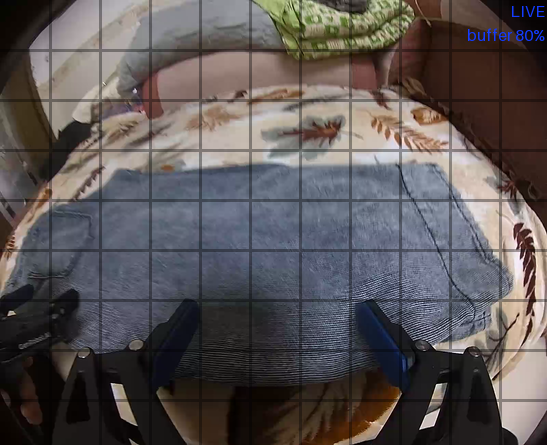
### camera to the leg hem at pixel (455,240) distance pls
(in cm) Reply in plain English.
Close to 12.8cm.

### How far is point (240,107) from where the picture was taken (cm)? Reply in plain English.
Approximately 40.2cm.

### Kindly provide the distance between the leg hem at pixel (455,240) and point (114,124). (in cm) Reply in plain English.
It comes to 89.4cm.

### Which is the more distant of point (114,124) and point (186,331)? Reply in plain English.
Point (114,124), it's more distant.

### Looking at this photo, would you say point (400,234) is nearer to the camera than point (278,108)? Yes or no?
yes

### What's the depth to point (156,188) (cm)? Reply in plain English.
It's roughly 21.6cm from the lens.

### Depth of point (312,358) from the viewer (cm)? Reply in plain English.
Point (312,358) sits about 9.8cm away.

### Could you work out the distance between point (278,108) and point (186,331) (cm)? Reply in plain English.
Straight line: 42.1cm.

